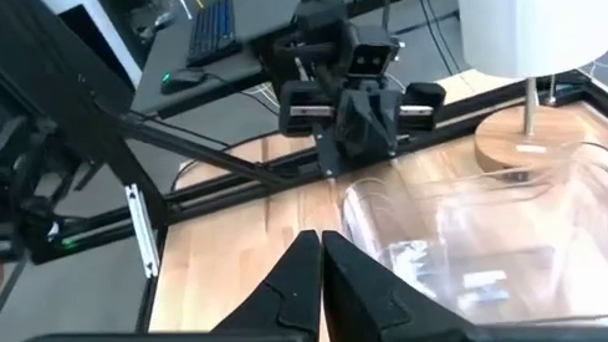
Prompt: Which has the lower depth value, point (492, 209) or point (358, 8)? Answer in a sentence.
Response: Point (492, 209) is in front.

Prompt: If I'm looking through this camera, how far away is point (50, 284)? Answer in a sentence.
Response: The depth is 2.047m.

Prompt: Point (121, 152) to point (358, 8), how far? Tell me briefly.
Response: About 0.649m.

Prompt: Tell me the distance between the camera and point (121, 152). Tell me briefly.
Response: Roughly 0.621m from the viewpoint.

Prompt: Is point (141, 97) farther from the camera than point (143, 271)? Return a boolean.
Response: True

Prompt: Checking: how far is point (187, 231) from my camera right now? Answer in a sentence.
Response: It's 0.706m away.

Prompt: Point (143, 271) is how far from point (187, 231)? Tell me briefly.
Response: Close to 0.098m.

